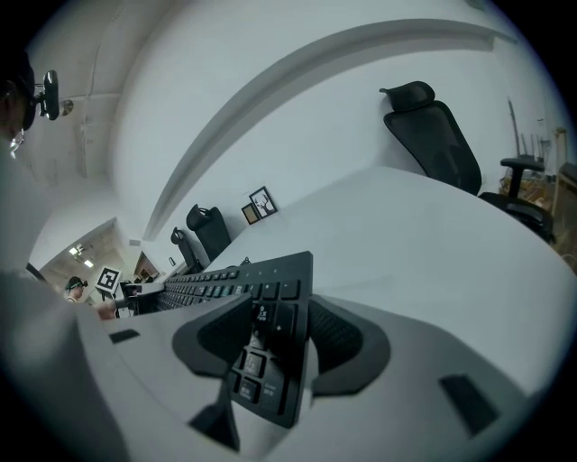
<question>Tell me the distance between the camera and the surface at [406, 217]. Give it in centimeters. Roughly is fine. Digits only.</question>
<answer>21</answer>
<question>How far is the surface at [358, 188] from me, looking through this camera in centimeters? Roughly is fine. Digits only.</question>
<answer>48</answer>
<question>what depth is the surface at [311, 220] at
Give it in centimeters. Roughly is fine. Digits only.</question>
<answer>46</answer>
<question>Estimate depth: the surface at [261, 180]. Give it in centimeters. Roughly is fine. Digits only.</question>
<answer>88</answer>
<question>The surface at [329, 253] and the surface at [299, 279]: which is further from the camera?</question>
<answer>surface at [329, 253]</answer>
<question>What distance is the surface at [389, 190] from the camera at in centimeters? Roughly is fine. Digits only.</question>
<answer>33</answer>
